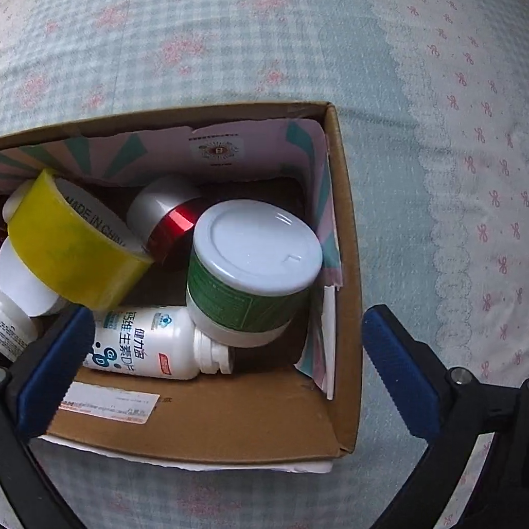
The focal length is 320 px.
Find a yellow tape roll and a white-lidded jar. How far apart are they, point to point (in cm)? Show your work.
Yellow tape roll: at (66, 236), depth ≈ 14.9 cm
White-lidded jar: at (255, 265), depth ≈ 14.8 cm
Offset in the image plane ≈ 9.7 cm
Depth offset = 14.9 - 14.8 = 0.1 cm
Straight-line distance = sqrt(offset in the image plane^2 + depth offset^2) = sqrt(9.7^2 + 0.1^2) = 9.7 cm
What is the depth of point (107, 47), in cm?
27.2
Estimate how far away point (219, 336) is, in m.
0.167
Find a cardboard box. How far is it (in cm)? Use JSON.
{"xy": [266, 413], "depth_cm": 14.4}
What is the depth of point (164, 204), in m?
0.187
